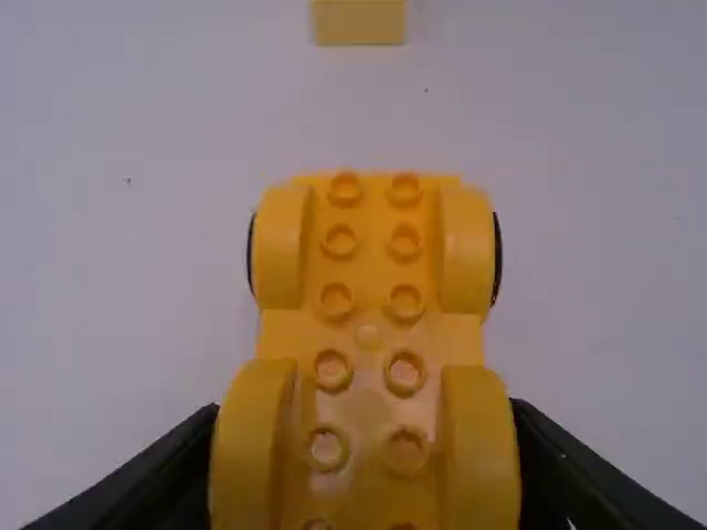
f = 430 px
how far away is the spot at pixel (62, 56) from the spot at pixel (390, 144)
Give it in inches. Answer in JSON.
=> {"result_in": 5.2}
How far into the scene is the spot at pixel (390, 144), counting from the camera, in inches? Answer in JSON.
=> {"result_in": 5.6}
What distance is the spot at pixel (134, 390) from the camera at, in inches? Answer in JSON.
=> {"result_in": 4.7}
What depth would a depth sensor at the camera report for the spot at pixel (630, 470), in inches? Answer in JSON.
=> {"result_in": 4.3}
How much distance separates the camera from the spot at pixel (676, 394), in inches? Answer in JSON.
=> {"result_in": 4.5}
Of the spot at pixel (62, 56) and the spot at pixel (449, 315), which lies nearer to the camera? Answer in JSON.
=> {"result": "spot at pixel (449, 315)"}
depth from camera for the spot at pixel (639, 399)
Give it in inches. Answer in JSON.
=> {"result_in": 4.5}
